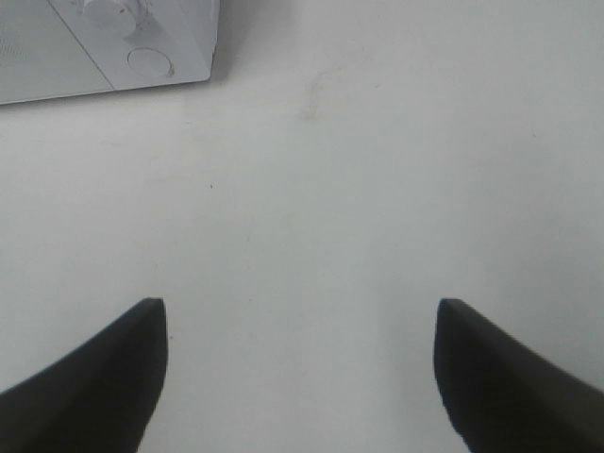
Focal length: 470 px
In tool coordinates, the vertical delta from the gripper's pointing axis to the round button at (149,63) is 4cm up.
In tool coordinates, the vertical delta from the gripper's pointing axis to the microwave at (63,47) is 6cm up.
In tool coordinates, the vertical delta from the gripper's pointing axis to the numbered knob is 8cm up.
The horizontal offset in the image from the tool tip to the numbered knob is 13cm left.
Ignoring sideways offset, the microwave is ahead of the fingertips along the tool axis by 32cm.
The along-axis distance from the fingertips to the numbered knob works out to 27cm.
